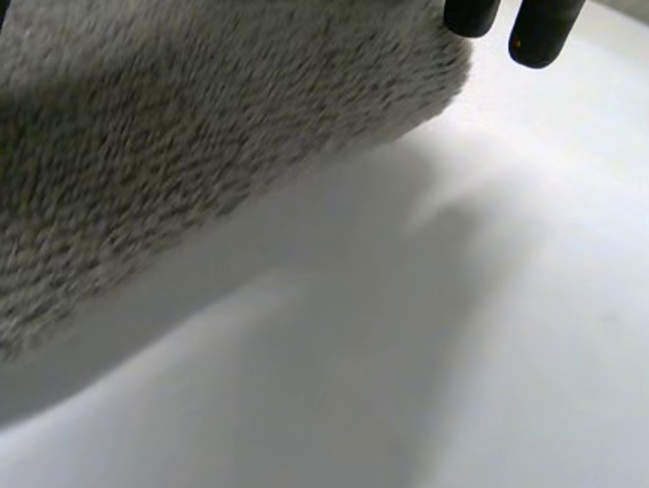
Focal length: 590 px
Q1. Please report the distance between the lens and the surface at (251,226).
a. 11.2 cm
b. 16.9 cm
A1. b

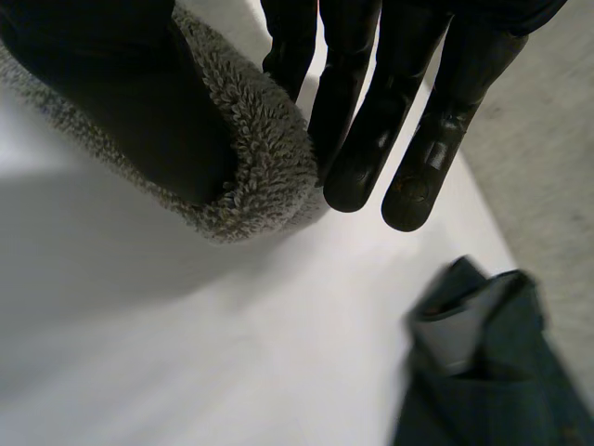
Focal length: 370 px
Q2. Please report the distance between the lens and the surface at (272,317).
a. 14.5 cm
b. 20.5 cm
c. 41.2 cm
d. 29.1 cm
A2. b

